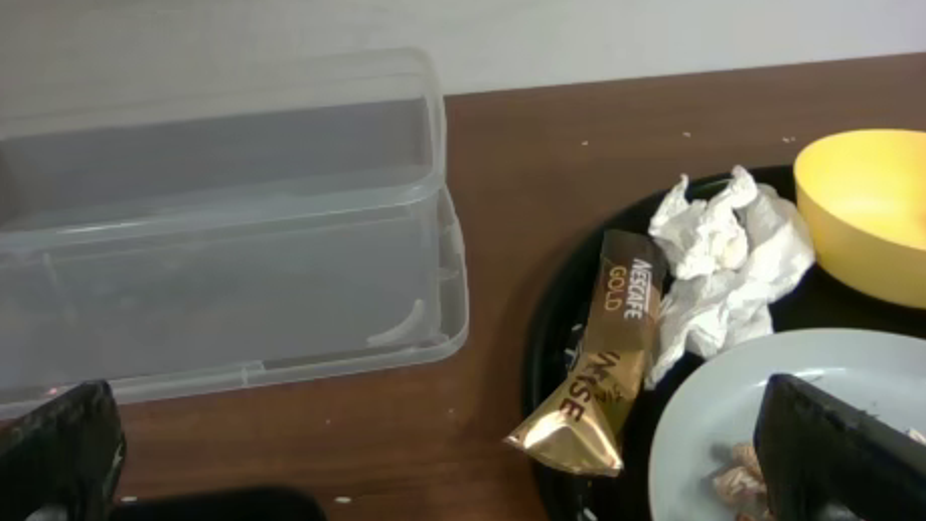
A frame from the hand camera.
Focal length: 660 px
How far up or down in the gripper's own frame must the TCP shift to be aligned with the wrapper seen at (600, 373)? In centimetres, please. 12.1 down
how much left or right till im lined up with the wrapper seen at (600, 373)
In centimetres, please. 6.6 to the right
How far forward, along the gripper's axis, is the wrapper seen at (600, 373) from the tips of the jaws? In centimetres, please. 14.1
